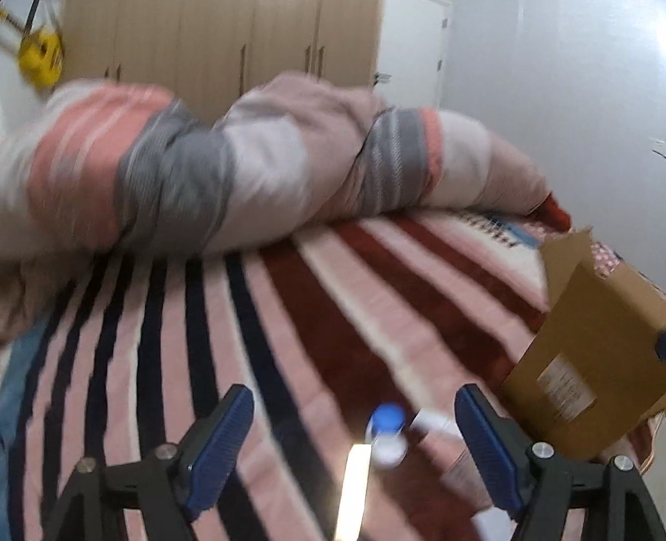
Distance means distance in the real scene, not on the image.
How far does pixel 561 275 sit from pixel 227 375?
364mm

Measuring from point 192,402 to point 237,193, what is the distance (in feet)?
0.985

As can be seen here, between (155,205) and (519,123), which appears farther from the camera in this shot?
(519,123)

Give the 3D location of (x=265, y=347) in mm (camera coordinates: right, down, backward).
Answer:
(-80, 89, -354)

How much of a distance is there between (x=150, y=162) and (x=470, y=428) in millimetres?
440

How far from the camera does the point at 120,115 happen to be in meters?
0.385

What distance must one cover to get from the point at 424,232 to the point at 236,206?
0.387m

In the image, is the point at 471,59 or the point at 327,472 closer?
the point at 327,472

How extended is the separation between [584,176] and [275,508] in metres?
2.329

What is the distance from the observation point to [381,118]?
667 millimetres

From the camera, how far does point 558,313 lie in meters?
0.218

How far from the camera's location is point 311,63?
1.698 meters

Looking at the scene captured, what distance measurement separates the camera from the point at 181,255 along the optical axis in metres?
0.486

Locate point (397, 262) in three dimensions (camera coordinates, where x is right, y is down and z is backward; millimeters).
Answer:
(110, -14, -526)

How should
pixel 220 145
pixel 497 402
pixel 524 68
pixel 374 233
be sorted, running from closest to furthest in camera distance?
pixel 497 402 → pixel 220 145 → pixel 374 233 → pixel 524 68

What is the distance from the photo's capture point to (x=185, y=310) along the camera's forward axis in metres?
0.412

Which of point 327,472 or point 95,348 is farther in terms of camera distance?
point 95,348

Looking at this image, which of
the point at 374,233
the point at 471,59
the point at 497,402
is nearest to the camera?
the point at 497,402

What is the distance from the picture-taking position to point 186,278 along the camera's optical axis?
48.2 centimetres

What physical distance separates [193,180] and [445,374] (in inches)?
16.31

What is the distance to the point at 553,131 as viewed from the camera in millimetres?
1657

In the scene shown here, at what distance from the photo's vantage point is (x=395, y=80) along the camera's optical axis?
2.447 meters

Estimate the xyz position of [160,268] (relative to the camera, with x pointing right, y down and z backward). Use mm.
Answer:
(-310, -11, -501)
